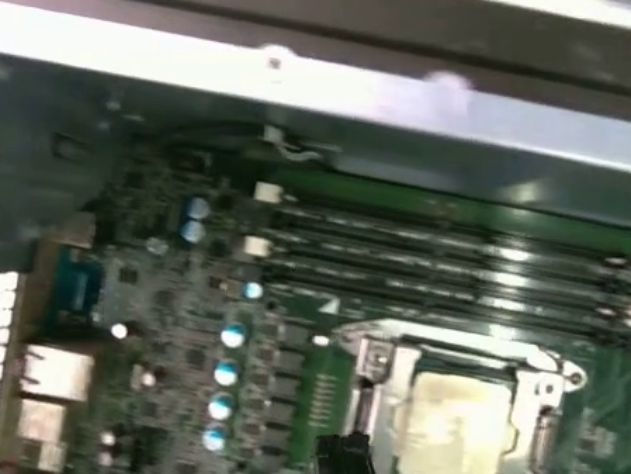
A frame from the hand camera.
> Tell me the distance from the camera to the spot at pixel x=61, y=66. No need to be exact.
I'd estimate 8 centimeters.
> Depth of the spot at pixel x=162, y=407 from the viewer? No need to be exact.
22 centimeters, roughly.
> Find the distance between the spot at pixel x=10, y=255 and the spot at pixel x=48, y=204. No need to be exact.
Looks like 4 centimeters.
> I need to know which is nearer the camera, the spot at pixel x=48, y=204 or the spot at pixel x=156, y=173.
The spot at pixel x=48, y=204 sits closer.
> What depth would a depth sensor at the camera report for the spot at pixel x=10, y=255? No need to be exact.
Somewhere near 18 centimeters.
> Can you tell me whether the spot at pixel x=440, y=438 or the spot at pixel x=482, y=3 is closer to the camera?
It's the spot at pixel x=482, y=3.
